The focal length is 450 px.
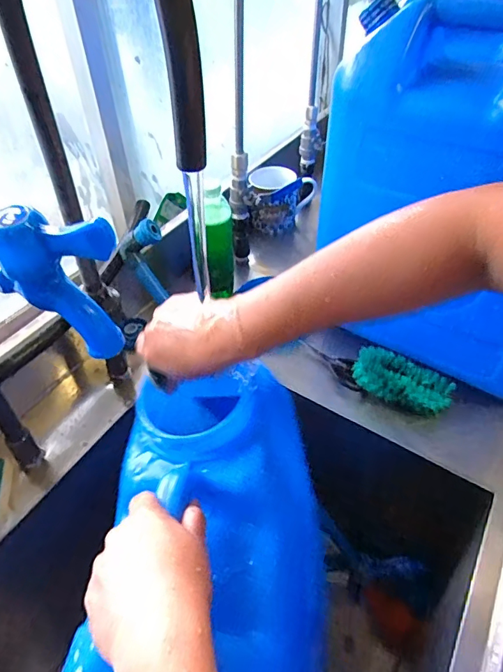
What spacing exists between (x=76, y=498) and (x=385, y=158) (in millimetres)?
620

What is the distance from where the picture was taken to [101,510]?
72.4 centimetres

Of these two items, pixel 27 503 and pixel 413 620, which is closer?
pixel 27 503

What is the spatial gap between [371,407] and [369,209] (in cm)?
25.5

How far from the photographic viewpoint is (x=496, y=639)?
43.6cm

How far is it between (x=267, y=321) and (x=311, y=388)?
0.270 metres

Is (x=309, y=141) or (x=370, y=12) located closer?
(x=370, y=12)

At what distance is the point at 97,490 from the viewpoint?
2.300 ft

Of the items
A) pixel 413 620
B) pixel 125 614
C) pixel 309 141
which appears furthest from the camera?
pixel 309 141

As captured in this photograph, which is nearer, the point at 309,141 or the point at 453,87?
the point at 453,87

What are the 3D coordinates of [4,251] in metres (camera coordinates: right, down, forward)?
(-0.116, -0.040, 0.207)

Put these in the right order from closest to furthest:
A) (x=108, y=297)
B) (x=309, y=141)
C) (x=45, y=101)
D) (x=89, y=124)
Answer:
1. (x=45, y=101)
2. (x=108, y=297)
3. (x=89, y=124)
4. (x=309, y=141)

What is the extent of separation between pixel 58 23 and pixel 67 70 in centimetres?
5.7

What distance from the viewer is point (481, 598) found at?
0.459 meters

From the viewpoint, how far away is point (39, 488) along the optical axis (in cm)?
59.2

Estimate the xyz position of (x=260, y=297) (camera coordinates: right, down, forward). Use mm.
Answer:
(7, -34, 373)

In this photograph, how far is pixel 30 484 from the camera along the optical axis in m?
0.585

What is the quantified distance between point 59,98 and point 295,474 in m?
0.585

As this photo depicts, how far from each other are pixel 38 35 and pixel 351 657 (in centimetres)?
97.6

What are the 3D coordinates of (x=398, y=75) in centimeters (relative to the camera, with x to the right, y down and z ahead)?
(14.2, -25.1, 41.7)

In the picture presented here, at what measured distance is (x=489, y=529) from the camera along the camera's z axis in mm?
493

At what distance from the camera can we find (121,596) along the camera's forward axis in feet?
0.980

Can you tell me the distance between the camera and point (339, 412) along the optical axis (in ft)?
1.982
